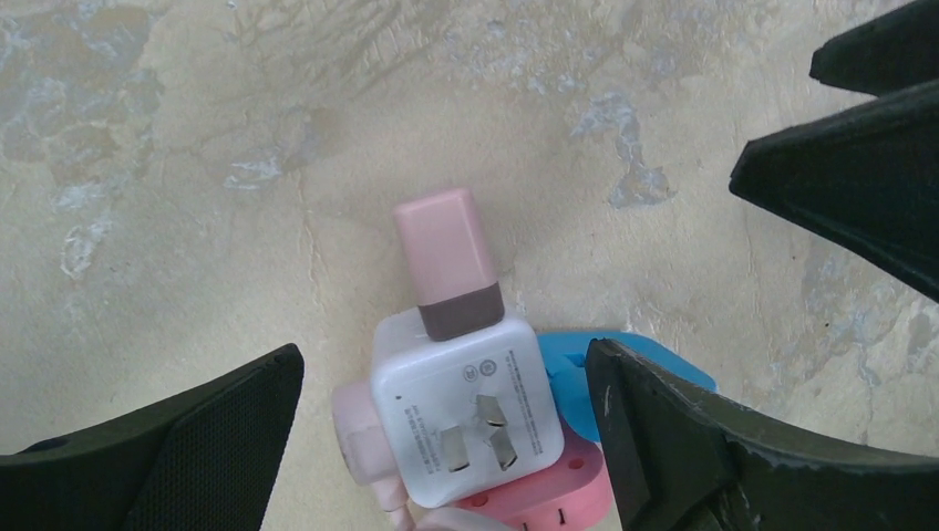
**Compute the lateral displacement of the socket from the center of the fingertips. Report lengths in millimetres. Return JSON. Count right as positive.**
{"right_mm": 6}

